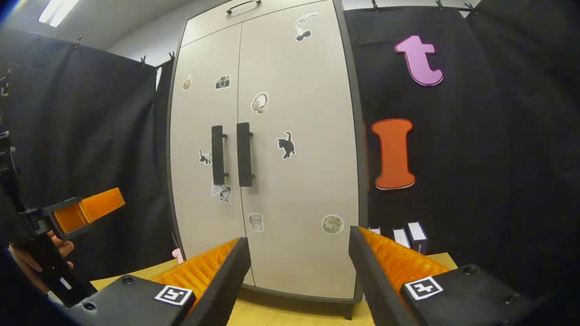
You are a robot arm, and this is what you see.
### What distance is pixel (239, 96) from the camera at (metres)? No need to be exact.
0.46 m

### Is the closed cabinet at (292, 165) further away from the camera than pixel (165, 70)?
No

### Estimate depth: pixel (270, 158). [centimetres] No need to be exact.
44 cm

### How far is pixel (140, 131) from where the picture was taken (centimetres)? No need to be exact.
111 cm

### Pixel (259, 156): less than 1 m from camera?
Yes

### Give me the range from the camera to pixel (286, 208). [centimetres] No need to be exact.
43 cm

